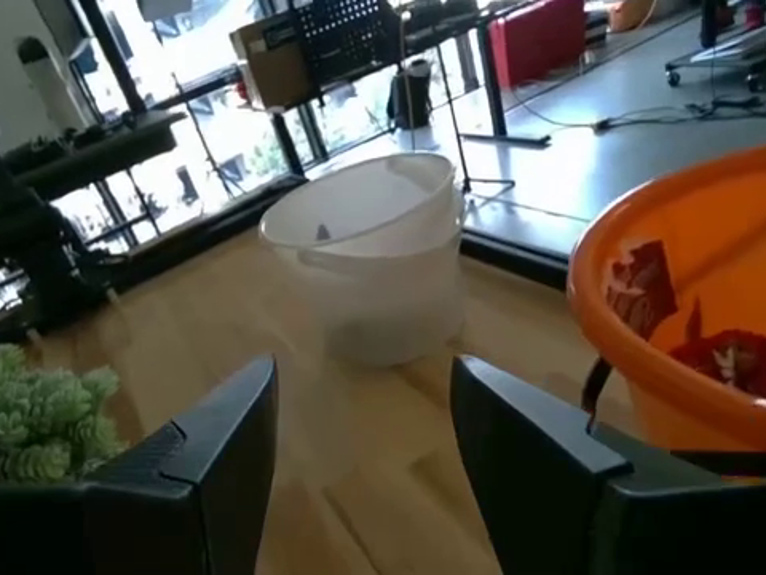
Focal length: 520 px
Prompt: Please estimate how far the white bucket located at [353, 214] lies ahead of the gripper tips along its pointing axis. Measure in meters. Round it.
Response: 0.35 meters

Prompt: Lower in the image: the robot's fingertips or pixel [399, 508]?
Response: pixel [399, 508]

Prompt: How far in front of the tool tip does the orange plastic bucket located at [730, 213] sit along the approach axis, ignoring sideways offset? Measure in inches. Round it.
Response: 4 inches

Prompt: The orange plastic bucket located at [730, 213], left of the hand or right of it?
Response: right

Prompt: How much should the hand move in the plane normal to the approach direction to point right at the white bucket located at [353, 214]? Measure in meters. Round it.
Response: 0.01 meters to the right; 0.04 meters down

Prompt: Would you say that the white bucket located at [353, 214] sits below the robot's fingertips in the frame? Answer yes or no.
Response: no

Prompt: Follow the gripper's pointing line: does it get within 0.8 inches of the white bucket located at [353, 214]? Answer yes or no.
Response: no

